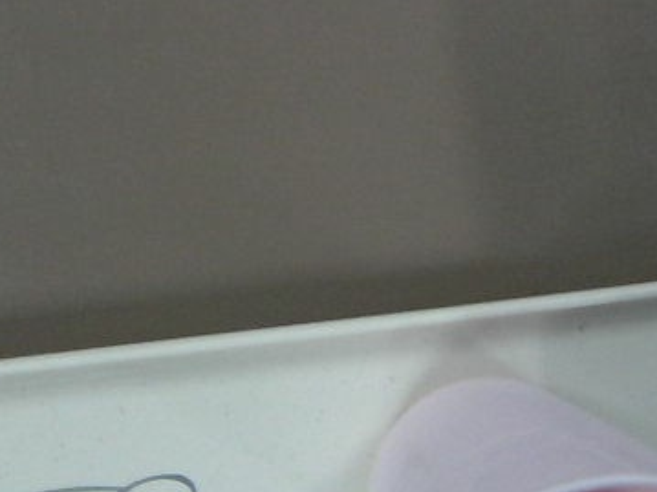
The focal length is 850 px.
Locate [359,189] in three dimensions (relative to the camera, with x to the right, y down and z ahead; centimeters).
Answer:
(0.8, -1.4, 20.9)

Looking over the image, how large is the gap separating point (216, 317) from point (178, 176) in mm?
36

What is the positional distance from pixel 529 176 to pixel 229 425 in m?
0.096

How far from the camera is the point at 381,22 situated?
0.670ft

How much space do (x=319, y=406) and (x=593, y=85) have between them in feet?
0.346

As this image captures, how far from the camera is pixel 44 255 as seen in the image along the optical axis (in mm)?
204

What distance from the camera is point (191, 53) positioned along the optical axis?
201mm

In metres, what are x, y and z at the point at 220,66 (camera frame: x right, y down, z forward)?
(-0.026, -0.043, 0.202)

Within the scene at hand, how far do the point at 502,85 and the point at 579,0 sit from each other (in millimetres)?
29

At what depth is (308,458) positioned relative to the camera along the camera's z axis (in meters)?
0.214

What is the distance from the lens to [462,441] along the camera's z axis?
0.611 ft

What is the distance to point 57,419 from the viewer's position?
0.207 metres

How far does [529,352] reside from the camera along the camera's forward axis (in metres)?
0.216

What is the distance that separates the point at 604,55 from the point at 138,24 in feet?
0.378

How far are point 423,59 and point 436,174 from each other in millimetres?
29

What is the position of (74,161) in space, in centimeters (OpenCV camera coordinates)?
(-6.1, -2.0, 20.2)

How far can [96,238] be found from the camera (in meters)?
0.205

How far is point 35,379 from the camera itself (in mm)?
202
